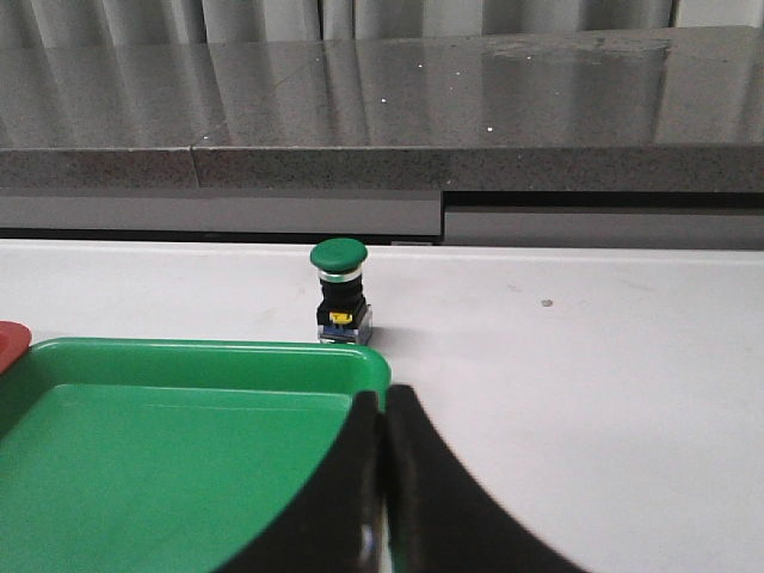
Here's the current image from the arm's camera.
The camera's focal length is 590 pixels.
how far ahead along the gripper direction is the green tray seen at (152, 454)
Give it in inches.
Around 7.3 in
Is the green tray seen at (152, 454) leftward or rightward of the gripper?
Left
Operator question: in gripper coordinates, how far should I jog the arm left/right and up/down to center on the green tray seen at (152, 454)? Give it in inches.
Left: 5.3 in, then down: 5.8 in
